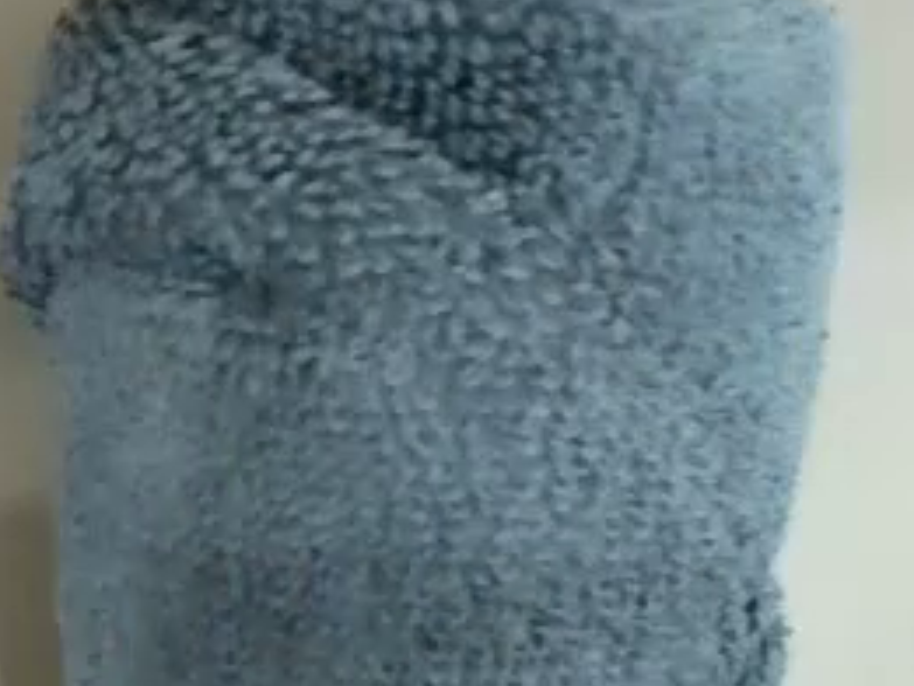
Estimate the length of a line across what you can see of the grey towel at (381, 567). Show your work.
Actual size ≈ 5.8 cm
Endpoints: (60, 559), (771, 577)
Apparent size = sqrt((771 - 60)^2 + (577 - 559)^2) = 711 px
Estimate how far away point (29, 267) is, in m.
0.098
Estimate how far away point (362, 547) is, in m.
0.090
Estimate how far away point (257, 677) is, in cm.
9.4
